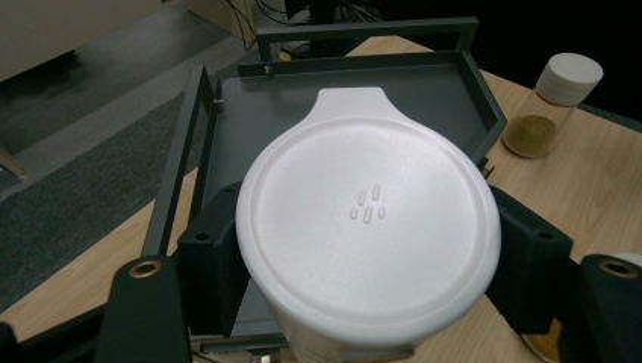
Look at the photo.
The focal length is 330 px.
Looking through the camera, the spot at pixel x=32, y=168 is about 138 cm away.
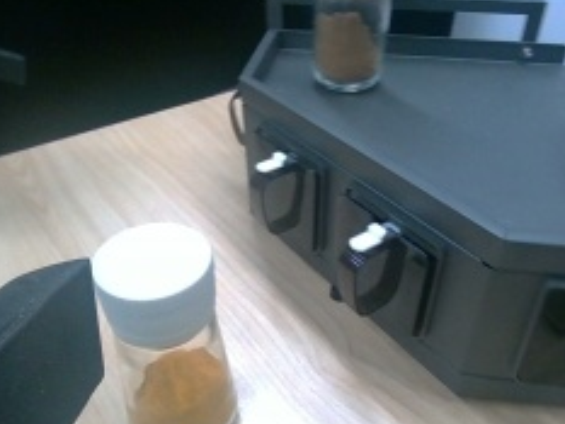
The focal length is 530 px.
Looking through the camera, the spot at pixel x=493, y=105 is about 48 cm away.
